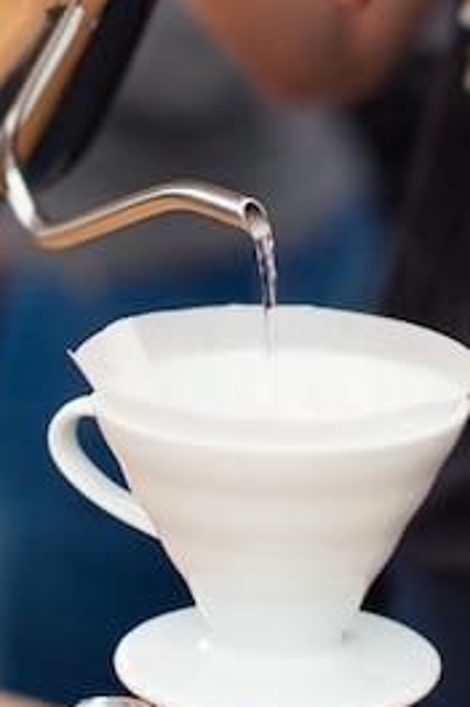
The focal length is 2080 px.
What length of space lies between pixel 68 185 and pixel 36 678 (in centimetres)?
48

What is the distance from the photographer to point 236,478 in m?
0.72

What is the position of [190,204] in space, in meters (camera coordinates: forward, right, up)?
(0.84, -0.02, 0.06)

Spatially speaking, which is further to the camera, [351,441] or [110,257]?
[110,257]

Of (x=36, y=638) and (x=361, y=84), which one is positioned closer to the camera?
(x=361, y=84)

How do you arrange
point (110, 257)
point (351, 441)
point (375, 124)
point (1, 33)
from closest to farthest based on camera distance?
point (351, 441) < point (1, 33) < point (110, 257) < point (375, 124)

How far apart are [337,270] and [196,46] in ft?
1.15

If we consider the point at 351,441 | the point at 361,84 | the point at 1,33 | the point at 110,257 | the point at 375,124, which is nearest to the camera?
the point at 351,441

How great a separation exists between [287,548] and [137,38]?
362 millimetres

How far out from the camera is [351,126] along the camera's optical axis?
234 centimetres

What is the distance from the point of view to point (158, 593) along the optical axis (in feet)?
6.53

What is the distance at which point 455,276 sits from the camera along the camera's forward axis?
1135mm

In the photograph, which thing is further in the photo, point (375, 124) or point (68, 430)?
point (375, 124)

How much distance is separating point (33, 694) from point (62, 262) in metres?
0.44

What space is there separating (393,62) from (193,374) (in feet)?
1.93

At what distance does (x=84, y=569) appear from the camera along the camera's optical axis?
1996 mm

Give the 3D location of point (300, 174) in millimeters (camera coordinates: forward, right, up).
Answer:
(2178, 69, 187)

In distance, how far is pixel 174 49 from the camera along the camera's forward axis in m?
1.95

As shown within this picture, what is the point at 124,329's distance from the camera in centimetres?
81

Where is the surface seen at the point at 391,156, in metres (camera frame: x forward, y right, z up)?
(2.34, 0.18, 0.22)

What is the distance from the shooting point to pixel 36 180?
3.36ft

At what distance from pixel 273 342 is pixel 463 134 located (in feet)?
1.15

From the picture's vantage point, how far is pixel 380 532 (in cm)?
76
